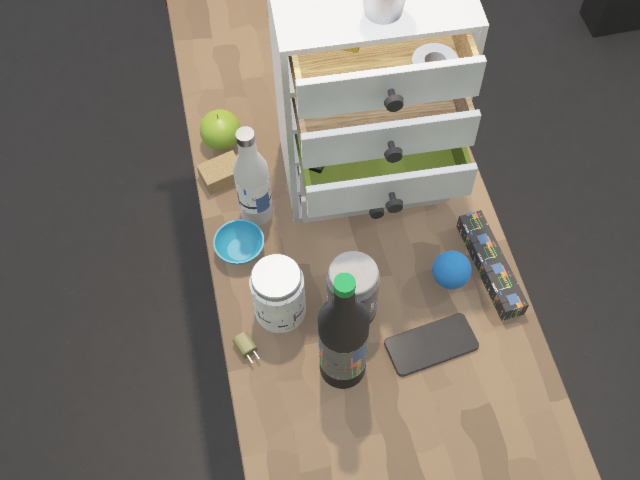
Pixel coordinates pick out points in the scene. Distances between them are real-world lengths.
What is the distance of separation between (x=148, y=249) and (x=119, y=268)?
109 mm

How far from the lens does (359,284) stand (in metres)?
1.213

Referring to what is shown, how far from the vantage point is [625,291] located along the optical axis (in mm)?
2400

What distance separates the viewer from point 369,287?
1211 mm

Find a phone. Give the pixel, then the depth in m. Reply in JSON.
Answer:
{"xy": [431, 344], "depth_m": 1.298}

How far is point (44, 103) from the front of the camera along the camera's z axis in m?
2.826

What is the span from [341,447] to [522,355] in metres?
0.339

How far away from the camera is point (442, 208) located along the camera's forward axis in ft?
4.742

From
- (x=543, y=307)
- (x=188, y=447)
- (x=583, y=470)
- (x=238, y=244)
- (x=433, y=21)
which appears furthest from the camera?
(x=543, y=307)

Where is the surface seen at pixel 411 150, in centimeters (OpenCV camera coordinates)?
(13.7, -13.4, 117.0)

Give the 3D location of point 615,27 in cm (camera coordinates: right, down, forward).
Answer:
(110.7, -79.6, 292.1)

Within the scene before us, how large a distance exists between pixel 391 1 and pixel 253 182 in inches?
16.12

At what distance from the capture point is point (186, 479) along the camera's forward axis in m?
2.128

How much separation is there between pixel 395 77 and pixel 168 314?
1.507 meters

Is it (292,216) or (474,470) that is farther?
(292,216)

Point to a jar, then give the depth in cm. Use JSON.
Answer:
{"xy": [278, 293], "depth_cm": 121.5}

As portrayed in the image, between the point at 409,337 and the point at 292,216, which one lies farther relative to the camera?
the point at 292,216

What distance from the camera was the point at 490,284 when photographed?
4.362 ft

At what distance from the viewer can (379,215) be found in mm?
1385
